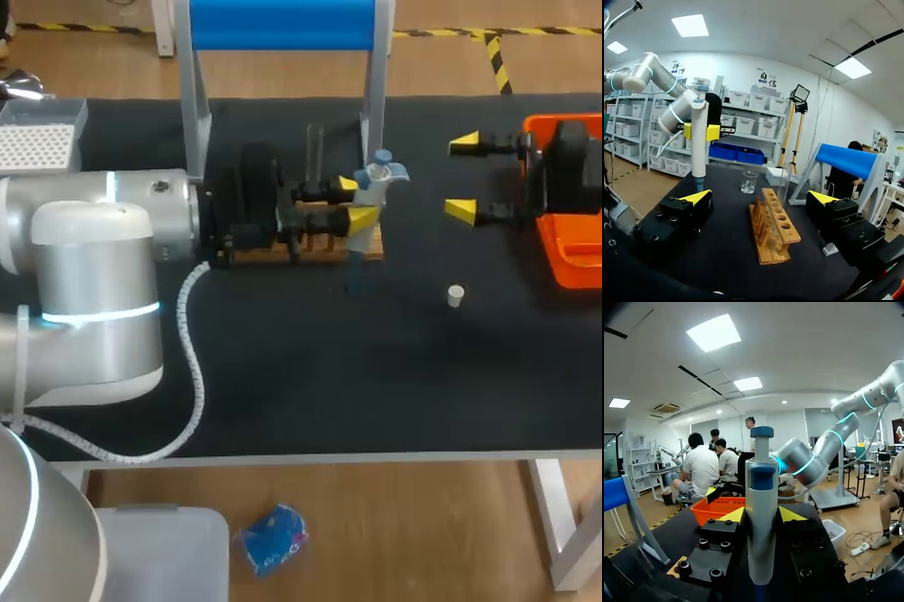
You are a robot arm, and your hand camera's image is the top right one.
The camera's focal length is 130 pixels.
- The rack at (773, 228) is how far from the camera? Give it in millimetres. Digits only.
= 254
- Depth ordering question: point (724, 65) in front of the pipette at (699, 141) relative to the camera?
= no
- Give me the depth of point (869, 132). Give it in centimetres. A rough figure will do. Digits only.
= 282
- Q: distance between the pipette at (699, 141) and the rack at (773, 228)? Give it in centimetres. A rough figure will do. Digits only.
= 23
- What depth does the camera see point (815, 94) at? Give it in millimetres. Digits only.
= 2511
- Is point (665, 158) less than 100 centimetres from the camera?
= no
